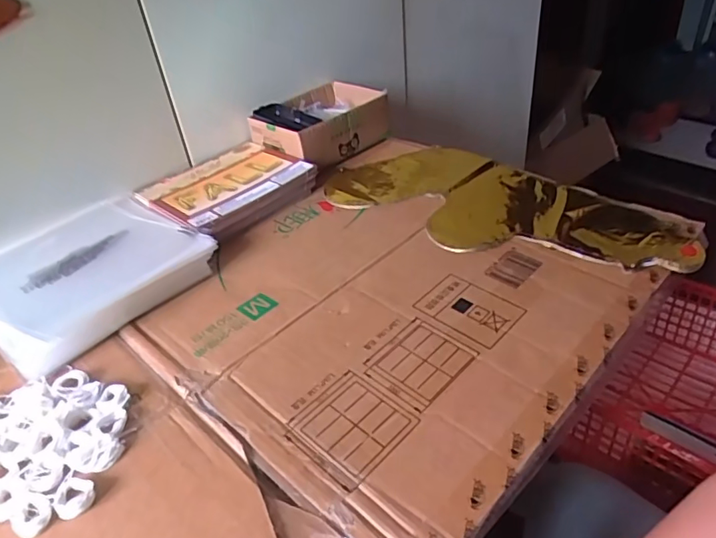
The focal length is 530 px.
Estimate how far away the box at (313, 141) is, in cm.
83.4
